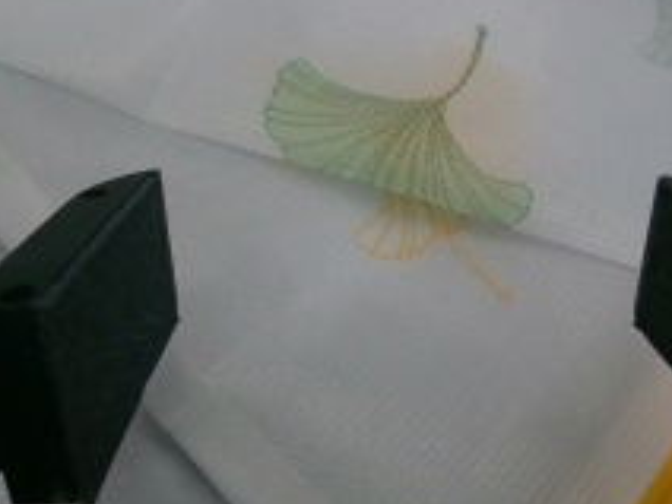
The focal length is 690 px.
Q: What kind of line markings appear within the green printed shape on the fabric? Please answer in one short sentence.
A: Dark, dashed-looking lines fan out across the green shape.
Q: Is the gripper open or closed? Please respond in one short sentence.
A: The gripper is open.
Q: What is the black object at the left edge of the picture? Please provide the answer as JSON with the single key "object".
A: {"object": "gripper finger"}
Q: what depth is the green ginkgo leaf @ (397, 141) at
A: 5.4 inches.
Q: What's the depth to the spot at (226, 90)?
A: 5.4 inches.
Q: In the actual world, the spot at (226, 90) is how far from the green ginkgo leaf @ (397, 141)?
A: 1.4 inches.
